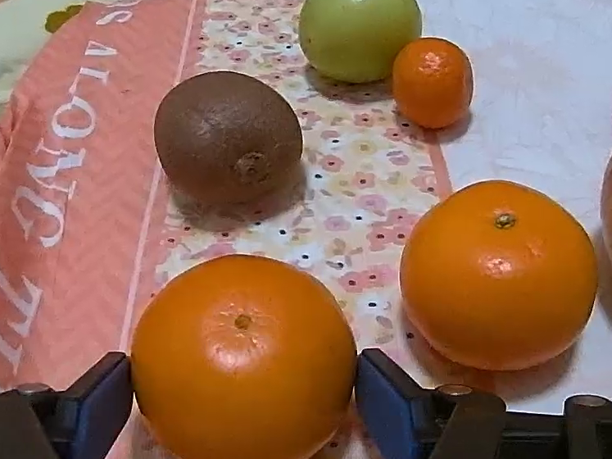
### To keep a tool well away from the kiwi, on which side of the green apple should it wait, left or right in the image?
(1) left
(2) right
2

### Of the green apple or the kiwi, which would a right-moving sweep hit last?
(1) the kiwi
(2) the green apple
2

